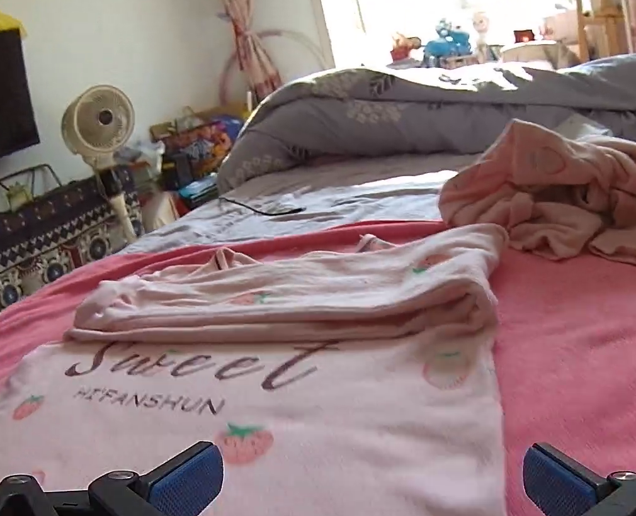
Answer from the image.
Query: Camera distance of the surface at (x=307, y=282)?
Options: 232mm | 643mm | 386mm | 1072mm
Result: 386mm
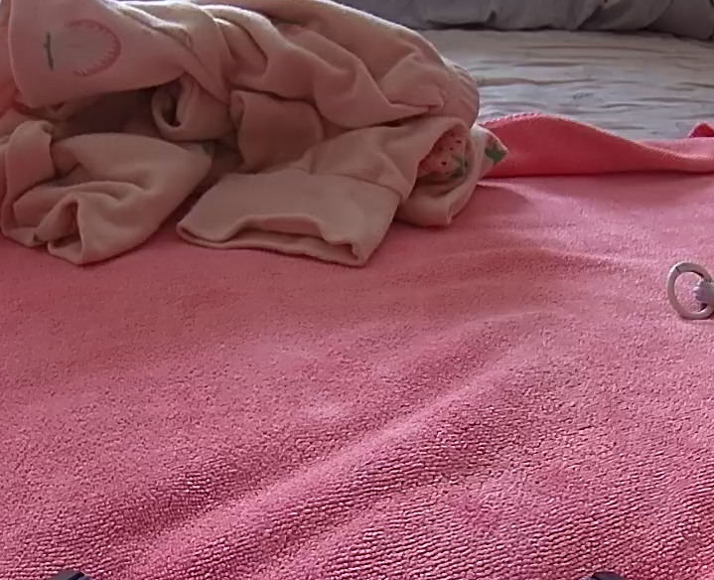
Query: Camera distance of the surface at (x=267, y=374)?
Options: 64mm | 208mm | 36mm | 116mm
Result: 208mm
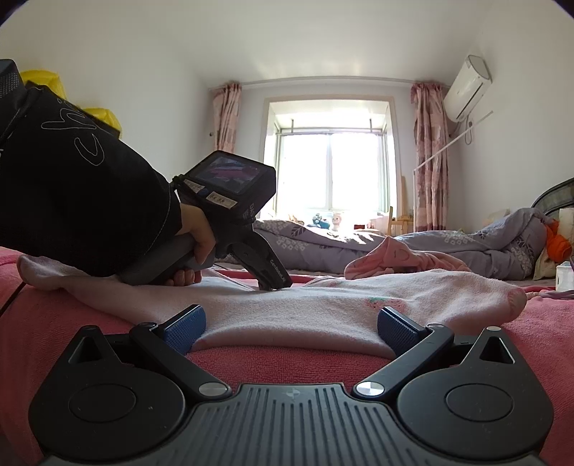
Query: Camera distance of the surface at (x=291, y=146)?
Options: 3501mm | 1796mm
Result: 3501mm
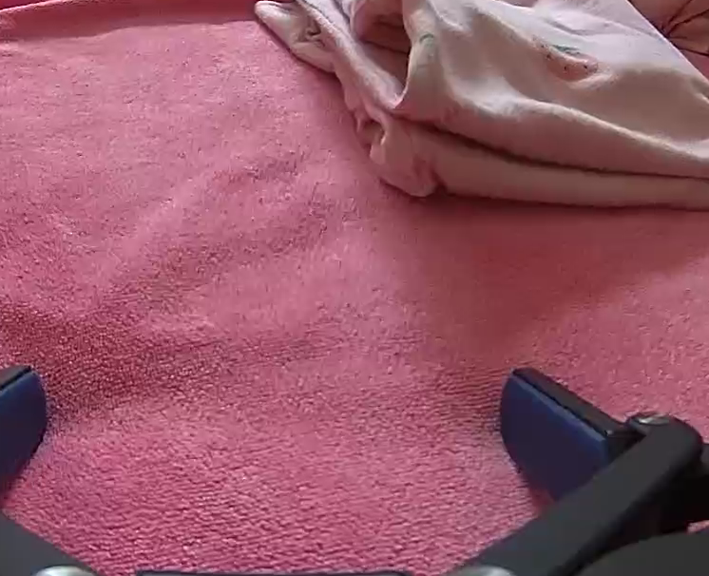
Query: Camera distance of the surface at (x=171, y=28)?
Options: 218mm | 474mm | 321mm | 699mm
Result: 321mm
